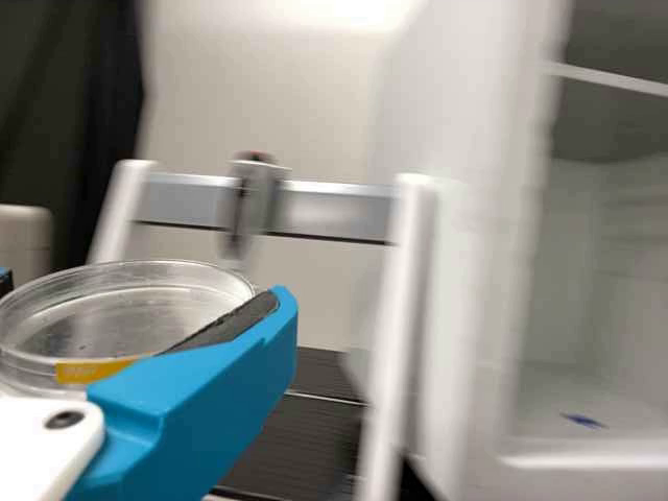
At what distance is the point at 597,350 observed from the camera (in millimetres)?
560

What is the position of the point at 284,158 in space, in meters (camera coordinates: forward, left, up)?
(0.908, 0.095, 0.177)

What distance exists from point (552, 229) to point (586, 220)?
0.04 m

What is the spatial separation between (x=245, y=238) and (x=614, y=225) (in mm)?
441

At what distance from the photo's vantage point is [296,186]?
410 millimetres

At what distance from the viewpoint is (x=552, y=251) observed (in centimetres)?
58.4

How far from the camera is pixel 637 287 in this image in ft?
1.70

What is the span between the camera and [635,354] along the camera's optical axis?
1.654 feet

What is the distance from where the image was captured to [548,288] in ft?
1.93

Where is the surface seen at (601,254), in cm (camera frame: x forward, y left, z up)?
(57.4, -32.5, -0.5)

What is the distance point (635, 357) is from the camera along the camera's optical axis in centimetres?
50.3

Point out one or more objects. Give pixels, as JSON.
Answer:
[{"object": "dish", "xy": [130, 314]}]

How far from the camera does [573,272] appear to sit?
1.915 ft
